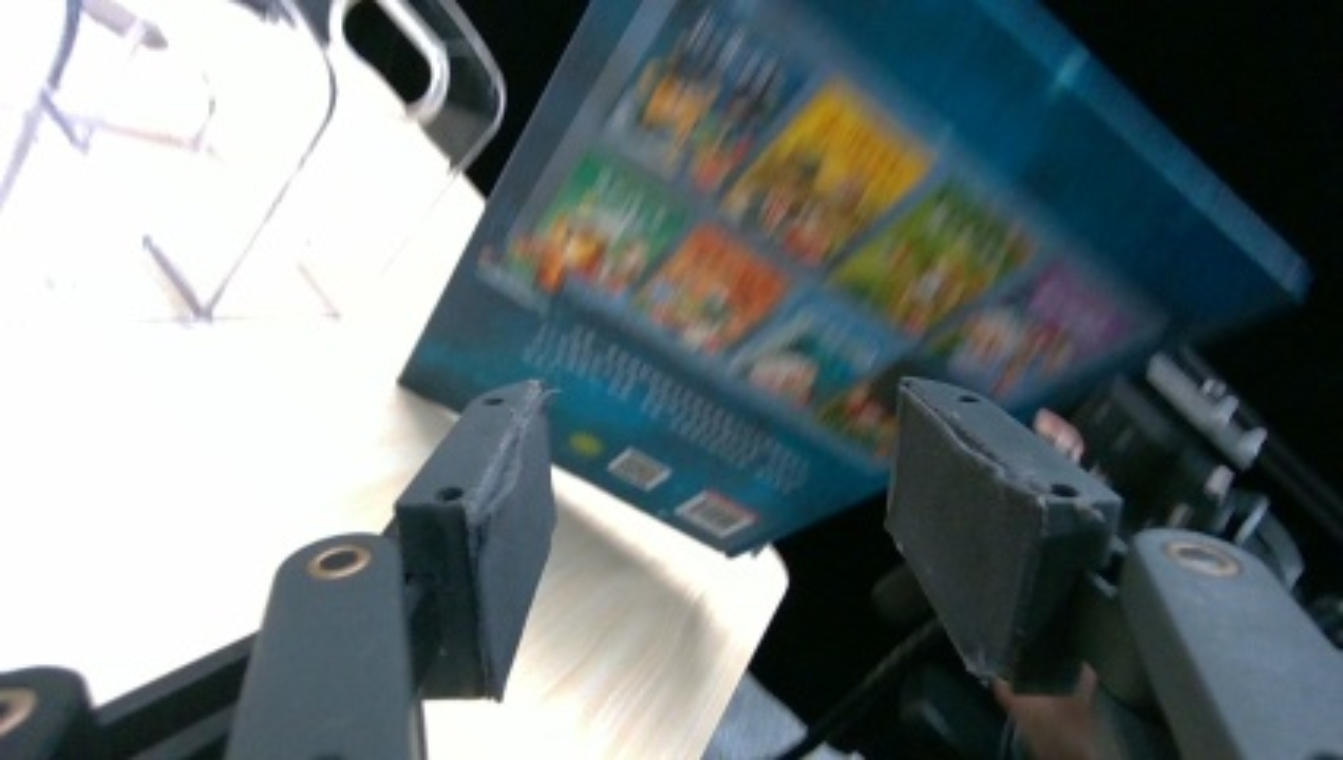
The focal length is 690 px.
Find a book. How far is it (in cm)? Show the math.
Pixel: (837, 197)
Edges: (539, 102), (1087, 388)
Apparent span = √((1087 - 539)² + (388 - 102)²) = 618 px
Real span ≈ 24.7 cm
Distance = focal length · real span / apparent span = 690 · 24.7 / 618 = 27.6 cm
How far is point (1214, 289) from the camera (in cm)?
24.6
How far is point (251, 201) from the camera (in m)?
0.373
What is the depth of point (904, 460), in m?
0.104
